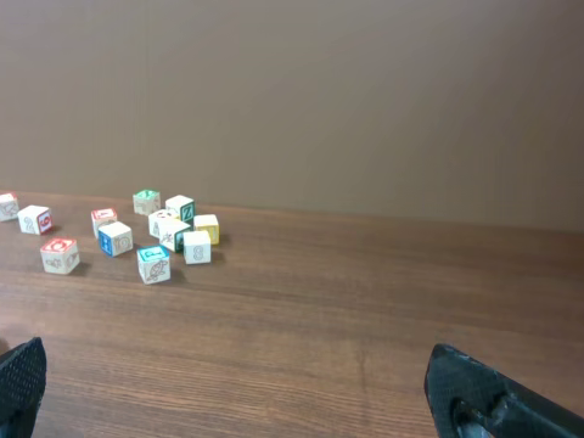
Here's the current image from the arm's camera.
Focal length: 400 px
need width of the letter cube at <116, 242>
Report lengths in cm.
4.0 centimeters
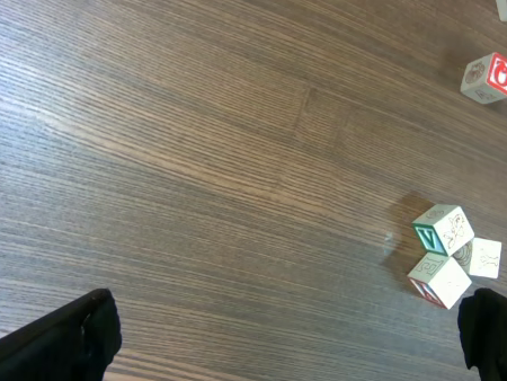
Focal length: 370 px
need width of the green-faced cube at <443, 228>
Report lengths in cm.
3.9 centimeters
